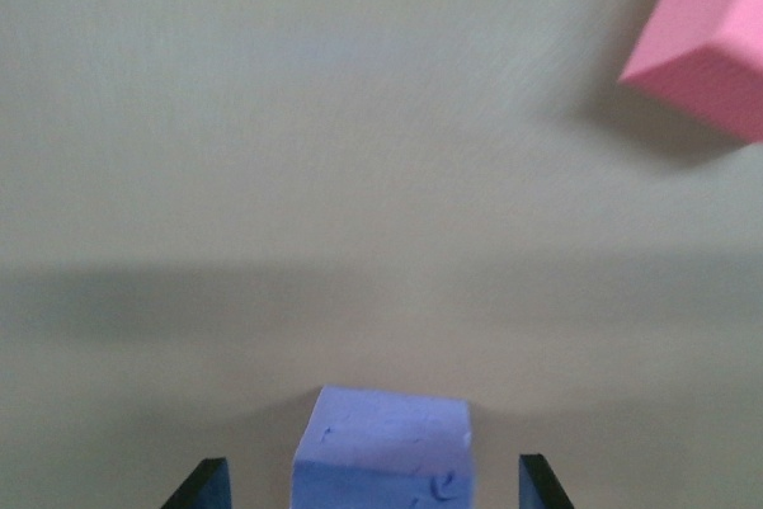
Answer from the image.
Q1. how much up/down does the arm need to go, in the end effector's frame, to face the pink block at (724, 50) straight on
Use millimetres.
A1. 126 up

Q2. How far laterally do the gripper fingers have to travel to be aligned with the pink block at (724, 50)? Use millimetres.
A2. 96 right

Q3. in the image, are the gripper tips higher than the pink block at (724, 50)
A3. no

